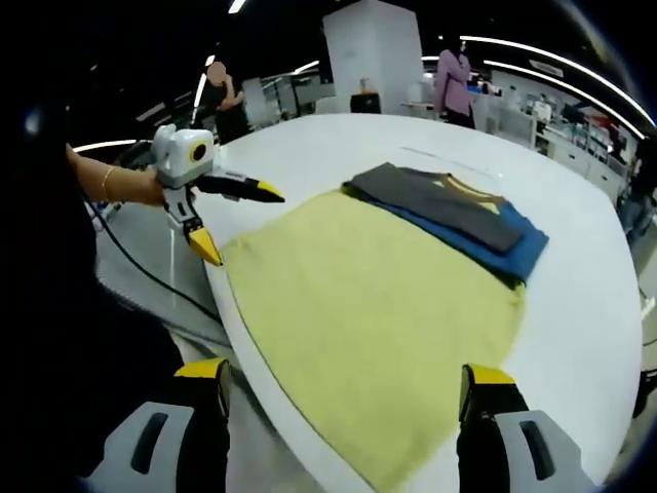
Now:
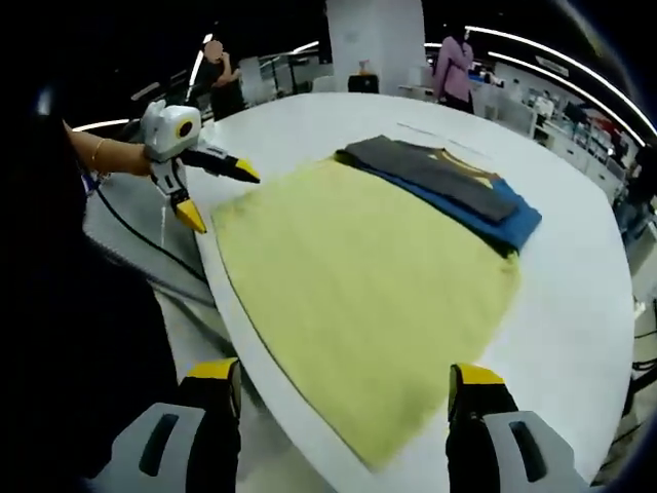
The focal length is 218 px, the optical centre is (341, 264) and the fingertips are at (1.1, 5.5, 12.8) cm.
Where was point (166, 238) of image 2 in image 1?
[177, 277]
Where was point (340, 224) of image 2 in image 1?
[349, 264]
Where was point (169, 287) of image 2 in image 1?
[186, 330]
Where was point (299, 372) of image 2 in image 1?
[313, 409]
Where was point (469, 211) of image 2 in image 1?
[476, 242]
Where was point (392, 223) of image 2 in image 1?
[401, 261]
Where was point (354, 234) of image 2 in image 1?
[363, 274]
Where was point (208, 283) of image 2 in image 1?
[221, 321]
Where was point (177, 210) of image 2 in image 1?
[190, 239]
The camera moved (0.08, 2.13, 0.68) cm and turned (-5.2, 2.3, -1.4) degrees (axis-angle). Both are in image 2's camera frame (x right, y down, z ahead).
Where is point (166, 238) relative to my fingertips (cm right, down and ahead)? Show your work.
Match in image 1: (177, 277)
Lens distortion: too large to triangulate
Depth ~ 21.5 cm
Right of the camera ~ -22.7 cm
Down from the camera ~ -3.4 cm
From the fingertips = (right, down, depth) - fingertips = (-22.7, -3.4, 21.5) - (1.1, 5.5, 12.8) = (-23.8, -8.9, 8.7) cm
Would closing now pinch that exact spot? no
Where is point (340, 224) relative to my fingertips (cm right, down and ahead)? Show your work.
Match in image 1: (349, 264)
Lens distortion: small
Corrected for the turn = (349, 264) rotated by (5.2, -2.3, 1.4) degrees = (340, 244)
Disparity in y = 244 - 224 = 20 px
Pixels from centre = 244 - 264 = -20 px
Depth = (focal length * move down - pixels from centre * move ahead) / disparity = (218 * 2.13 - (-20) * 0.68) / 20 = (464.34 - (-13.6)) / 20 = 477.94 / 20 = 23.9 cm
Right of the camera = (x - centre x) * depth / focal length = (340 - 341) * 23.9 / 218 = -0.1 cm
Down from the camera = (y - centre y) * depth / focal length = (224 - 264) * 23.9 / 218 = -4.4 cm
From the fingertips = (right, down, depth) - fingertips = (-0.1, -4.4, 23.9) - (1.1, 5.5, 12.8) = (-1.2, -9.9, 11.1) cm
Would closing now pinch that exact spot? no
